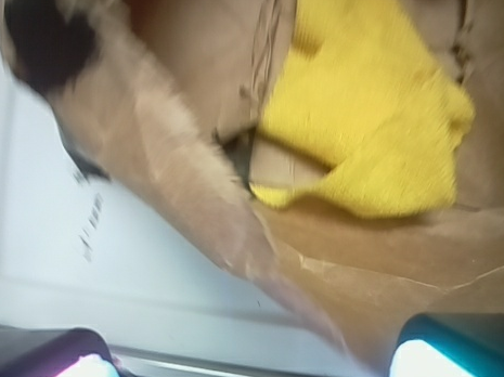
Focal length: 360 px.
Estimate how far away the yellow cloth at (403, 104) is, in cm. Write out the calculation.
Physical size ~ 9.7 cm
Edges: (280, 76), (471, 120)
Apparent size = sqrt((471 - 280)**2 + (120 - 76)**2) = 196 px
Depth = focal length * physical size / apparent size = 360 * 9.7 / 196 = 17.8 cm
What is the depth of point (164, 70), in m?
0.19
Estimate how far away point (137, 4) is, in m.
0.19
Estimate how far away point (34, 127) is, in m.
0.20
